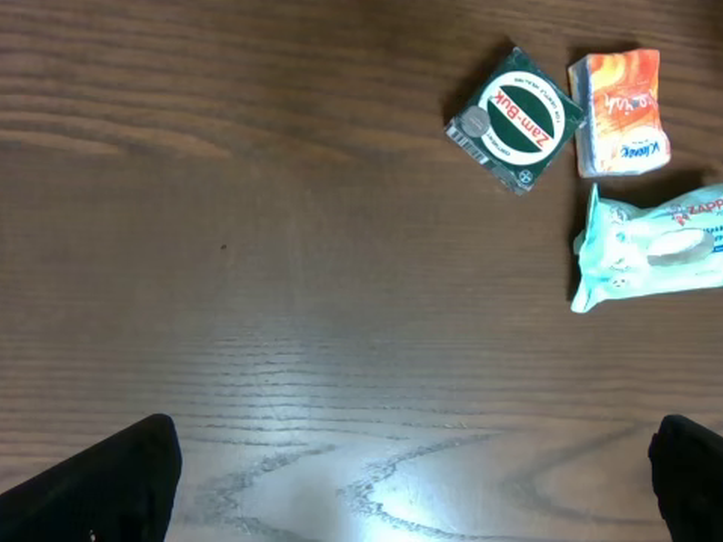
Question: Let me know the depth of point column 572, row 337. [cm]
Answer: 32.3 cm

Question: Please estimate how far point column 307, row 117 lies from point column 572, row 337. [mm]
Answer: 227 mm

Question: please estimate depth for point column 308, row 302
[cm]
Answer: 31.3 cm

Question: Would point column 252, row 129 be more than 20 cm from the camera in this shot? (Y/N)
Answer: Y

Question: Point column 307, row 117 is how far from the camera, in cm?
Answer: 30.6 cm

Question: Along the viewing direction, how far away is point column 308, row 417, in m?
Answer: 0.317 m

